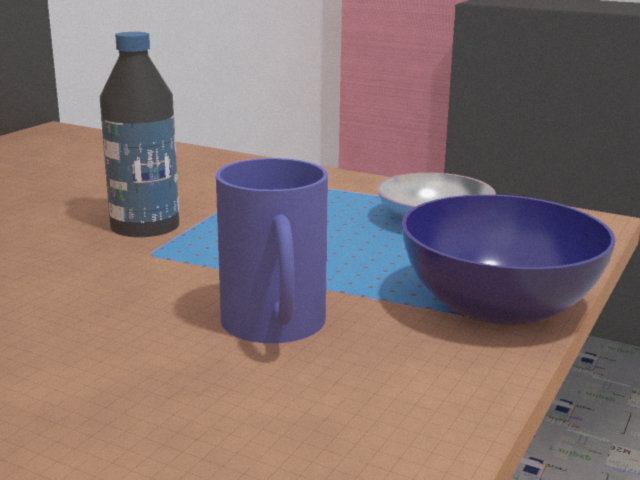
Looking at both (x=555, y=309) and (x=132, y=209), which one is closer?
(x=555, y=309)

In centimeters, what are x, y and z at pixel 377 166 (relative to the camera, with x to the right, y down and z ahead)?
(18.2, -23.2, 271.8)

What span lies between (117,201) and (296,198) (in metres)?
0.276

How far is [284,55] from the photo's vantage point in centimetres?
303.3

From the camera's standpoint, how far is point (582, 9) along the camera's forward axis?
2.073 meters

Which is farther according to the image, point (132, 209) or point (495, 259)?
point (132, 209)

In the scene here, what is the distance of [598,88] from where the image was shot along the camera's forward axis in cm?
206.5

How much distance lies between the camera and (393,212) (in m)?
0.819

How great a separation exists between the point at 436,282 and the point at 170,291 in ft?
0.713

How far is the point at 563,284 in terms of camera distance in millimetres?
589

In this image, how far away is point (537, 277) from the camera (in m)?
0.581

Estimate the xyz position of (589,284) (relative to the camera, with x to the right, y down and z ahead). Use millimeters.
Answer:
(191, 31, 608)

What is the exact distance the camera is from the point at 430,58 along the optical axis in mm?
2519

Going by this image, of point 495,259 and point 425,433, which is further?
point 495,259

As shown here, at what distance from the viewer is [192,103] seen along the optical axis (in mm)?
2988

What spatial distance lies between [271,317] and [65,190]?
417mm

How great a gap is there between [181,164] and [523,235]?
46.1 centimetres

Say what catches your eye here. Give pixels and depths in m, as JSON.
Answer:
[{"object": "bowl", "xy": [506, 243], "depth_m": 0.722}, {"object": "bottle", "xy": [139, 143], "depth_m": 0.769}]
